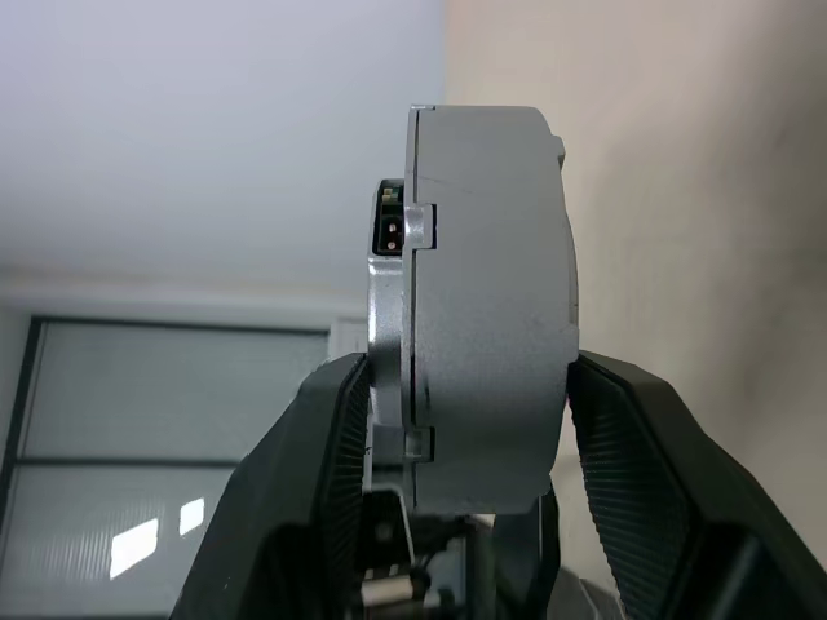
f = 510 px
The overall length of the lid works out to 8.5 cm.
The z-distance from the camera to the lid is 9.1 cm.
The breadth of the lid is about 3.0 cm.
